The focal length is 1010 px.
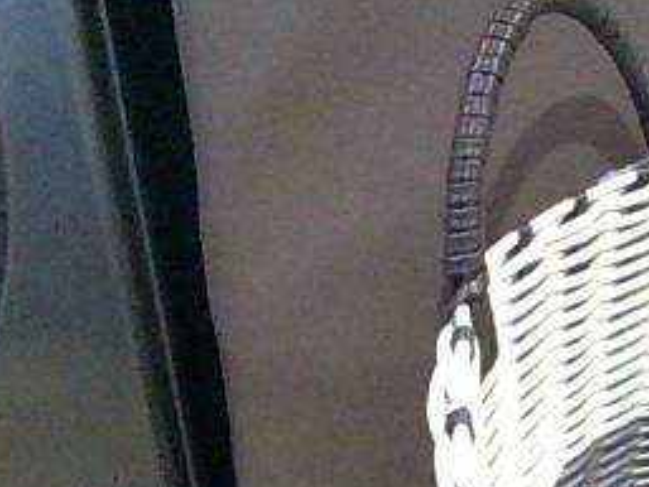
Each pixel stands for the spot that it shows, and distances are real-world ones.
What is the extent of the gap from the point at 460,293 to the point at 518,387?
2.73 inches

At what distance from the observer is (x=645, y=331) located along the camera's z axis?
411 millimetres

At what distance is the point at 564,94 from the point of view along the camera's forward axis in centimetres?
41.3

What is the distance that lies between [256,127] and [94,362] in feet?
0.465

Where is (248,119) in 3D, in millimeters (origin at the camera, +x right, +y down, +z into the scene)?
(-32, -53, 440)

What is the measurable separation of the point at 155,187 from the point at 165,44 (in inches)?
2.55

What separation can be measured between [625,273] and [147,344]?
0.752 ft

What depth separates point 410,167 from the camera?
1.436 feet

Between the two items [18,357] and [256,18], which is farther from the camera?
[18,357]

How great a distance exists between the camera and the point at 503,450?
353 mm

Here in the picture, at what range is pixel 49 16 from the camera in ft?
1.335

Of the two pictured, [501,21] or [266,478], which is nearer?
[501,21]

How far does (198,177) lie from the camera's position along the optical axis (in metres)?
0.463

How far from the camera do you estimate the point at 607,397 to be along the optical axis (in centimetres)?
41.2

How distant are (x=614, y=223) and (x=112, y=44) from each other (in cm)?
21.6

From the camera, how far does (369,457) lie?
1.724ft

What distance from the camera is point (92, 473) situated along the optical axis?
523 mm

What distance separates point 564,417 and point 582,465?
0.038 metres

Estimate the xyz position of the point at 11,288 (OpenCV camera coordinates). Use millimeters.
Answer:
(-142, 21, 474)

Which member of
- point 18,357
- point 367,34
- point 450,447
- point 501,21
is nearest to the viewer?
point 450,447

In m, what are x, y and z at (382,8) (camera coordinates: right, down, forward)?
(0.024, -0.094, 0.406)

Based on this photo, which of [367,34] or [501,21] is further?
[367,34]

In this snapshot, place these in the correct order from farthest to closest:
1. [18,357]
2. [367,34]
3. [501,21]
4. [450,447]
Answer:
[18,357], [367,34], [501,21], [450,447]
